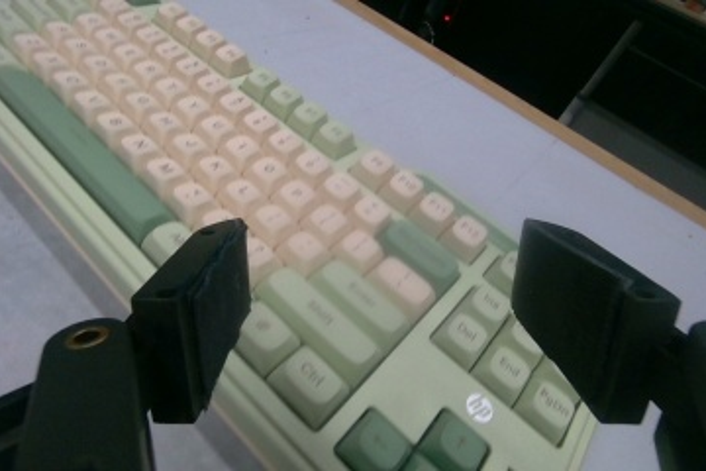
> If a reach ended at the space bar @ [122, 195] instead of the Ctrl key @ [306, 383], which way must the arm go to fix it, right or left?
right
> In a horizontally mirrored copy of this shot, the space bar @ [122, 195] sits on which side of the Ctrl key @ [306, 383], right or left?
right
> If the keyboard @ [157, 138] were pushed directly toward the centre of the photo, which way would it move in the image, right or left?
right
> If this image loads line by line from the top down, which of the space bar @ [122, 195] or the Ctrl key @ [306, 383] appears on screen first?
the space bar
